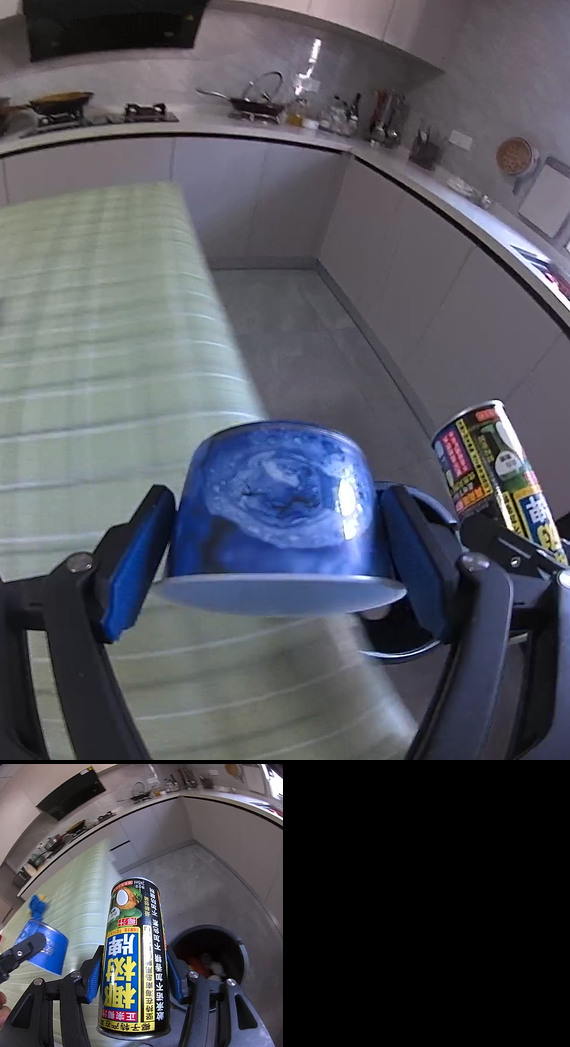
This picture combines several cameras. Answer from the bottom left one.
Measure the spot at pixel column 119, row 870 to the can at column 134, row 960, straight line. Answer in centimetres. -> About 182.7 centimetres.
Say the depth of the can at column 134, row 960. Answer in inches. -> About 2.9 inches.
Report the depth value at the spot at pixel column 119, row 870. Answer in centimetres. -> About 179.9 centimetres.
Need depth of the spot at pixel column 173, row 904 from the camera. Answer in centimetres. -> About 121.1 centimetres.
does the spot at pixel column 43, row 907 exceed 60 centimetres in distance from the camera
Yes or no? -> No.
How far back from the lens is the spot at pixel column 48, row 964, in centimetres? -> About 10.5 centimetres.
